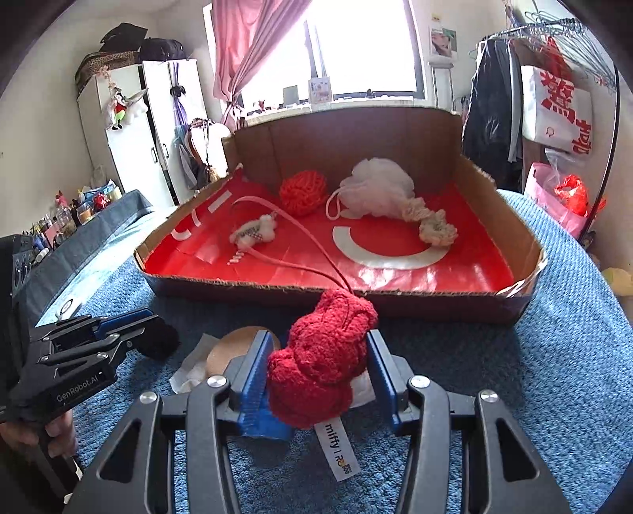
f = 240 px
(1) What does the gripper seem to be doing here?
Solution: Picking up or placing a knitted item
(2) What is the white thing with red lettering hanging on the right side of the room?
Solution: It looks like a white bag printed with red letters.
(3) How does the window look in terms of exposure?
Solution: The window is overexposed, with bright daylight washing out the view outside.
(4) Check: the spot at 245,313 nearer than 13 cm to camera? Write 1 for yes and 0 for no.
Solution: 0
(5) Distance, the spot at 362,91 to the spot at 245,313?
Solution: ~195.7 cm.
